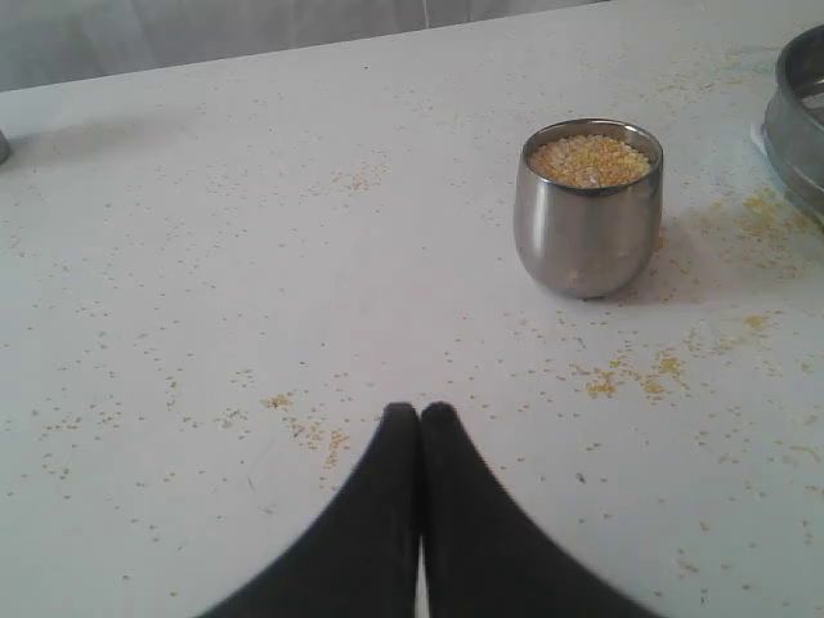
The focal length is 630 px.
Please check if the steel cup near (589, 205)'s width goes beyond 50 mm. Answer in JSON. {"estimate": true}
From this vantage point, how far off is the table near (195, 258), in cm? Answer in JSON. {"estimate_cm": 41.3}
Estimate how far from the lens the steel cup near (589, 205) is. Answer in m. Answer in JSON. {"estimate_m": 0.290}
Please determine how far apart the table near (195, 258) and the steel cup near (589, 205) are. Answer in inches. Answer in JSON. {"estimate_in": 10.0}
